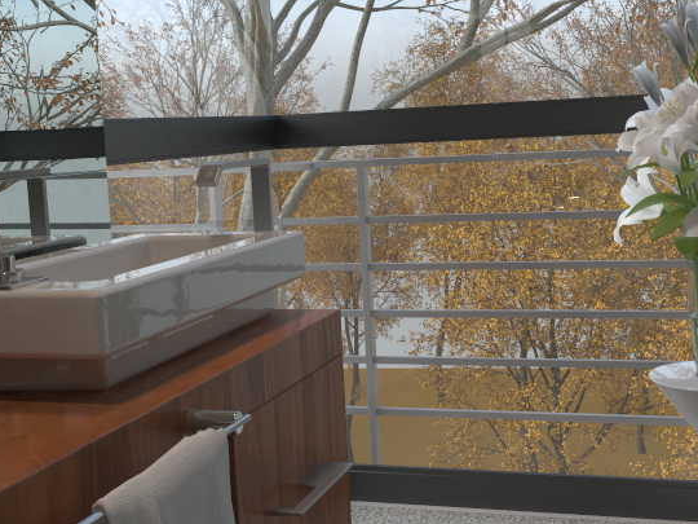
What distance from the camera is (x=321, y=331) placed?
202 cm

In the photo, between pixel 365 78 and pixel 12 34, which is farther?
pixel 365 78

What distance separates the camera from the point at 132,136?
237 centimetres

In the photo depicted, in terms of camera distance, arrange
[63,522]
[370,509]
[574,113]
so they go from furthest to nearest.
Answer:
[370,509] → [574,113] → [63,522]

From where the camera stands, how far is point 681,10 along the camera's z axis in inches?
92.4

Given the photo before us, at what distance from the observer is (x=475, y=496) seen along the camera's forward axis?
3.12 meters

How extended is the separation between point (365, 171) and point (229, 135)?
4886mm

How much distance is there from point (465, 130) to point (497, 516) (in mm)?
1019

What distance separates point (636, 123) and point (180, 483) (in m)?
1.46

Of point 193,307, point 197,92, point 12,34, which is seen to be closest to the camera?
point 193,307

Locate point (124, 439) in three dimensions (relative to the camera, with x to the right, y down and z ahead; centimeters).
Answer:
(-26, 21, 135)

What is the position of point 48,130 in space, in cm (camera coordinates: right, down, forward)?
(-54, -24, 203)

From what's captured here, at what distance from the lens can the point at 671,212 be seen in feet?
7.47

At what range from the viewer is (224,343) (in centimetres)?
183

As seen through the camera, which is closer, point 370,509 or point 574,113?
point 574,113

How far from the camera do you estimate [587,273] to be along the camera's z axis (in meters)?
49.3

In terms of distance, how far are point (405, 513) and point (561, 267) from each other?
3892 millimetres

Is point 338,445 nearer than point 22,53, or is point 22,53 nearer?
point 22,53

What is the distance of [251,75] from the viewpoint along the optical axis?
1482 cm

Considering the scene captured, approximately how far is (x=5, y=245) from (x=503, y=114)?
4.84ft

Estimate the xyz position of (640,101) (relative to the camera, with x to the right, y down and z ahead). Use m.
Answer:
(0.72, -0.40, 2.85)

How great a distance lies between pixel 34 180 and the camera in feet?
6.52

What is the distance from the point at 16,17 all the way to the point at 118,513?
1.04 m
